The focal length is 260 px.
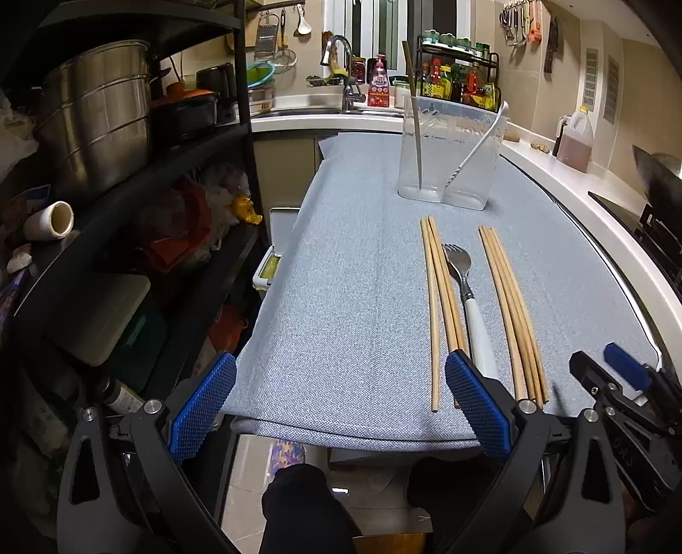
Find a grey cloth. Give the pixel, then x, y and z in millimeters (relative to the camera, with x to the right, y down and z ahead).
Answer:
(341, 298), at (0, 18, 219)

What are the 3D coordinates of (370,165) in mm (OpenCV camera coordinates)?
(56, -221, 483)

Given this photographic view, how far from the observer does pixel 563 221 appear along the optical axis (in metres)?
0.355

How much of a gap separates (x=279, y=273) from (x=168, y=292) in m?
0.510

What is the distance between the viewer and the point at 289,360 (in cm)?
17.3

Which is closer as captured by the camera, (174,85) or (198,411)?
(198,411)

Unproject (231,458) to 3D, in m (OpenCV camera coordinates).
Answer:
(-0.391, 0.642, 0.701)

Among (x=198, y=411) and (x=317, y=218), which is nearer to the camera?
(x=198, y=411)

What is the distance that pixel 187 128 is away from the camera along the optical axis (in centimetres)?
52.2

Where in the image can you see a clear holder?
(452, 149)

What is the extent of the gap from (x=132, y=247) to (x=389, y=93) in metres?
1.272

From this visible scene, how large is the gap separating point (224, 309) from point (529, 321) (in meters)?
0.814

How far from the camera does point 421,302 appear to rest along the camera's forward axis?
218 mm

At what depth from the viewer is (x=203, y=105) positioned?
1.691ft

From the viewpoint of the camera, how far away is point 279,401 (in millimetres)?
149

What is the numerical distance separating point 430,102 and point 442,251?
20.0 cm

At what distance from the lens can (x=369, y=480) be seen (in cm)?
67.1

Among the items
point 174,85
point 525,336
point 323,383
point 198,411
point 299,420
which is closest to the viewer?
point 198,411

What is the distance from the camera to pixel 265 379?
16.1 cm

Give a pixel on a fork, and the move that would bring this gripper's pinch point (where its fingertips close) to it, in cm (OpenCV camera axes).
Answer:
(467, 294), offset (11.2, -1.9, 8.3)
